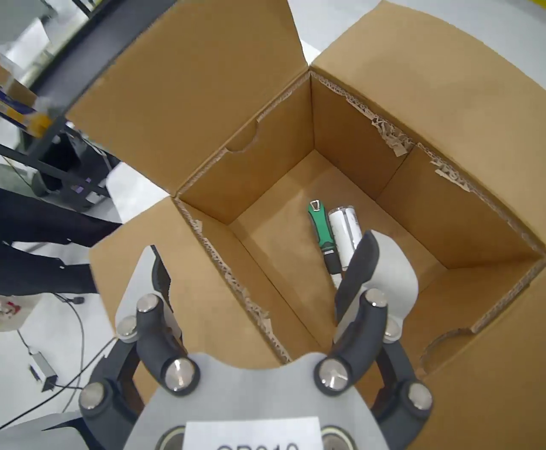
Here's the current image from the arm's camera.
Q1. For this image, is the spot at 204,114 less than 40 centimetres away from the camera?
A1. Yes

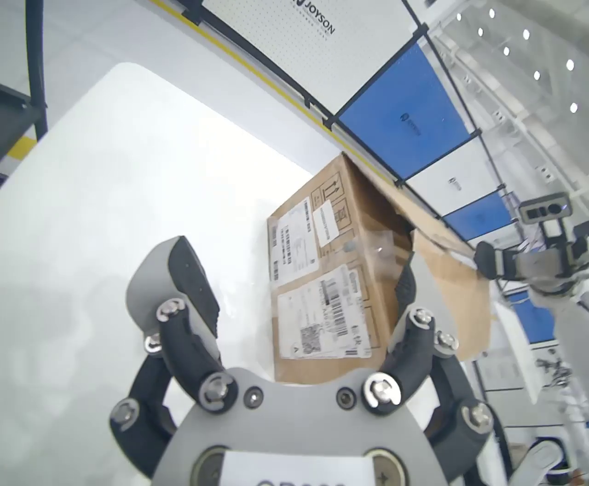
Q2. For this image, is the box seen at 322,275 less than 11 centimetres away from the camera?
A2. No

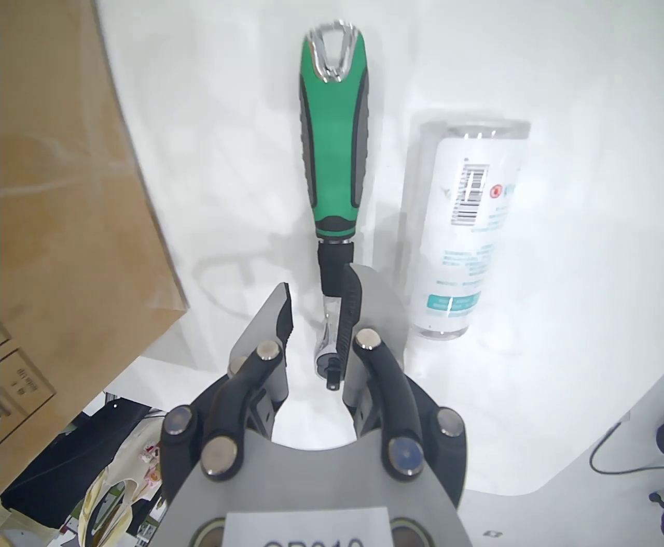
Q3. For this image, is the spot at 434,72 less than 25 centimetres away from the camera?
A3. Yes

